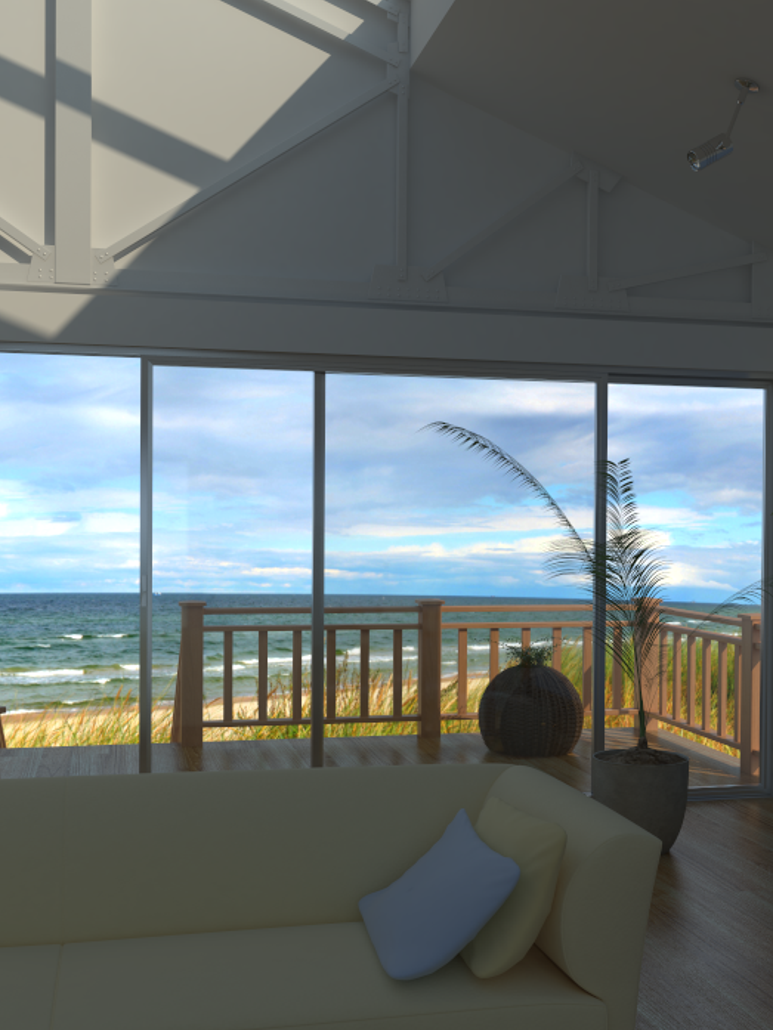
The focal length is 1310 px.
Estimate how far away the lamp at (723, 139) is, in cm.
474.4
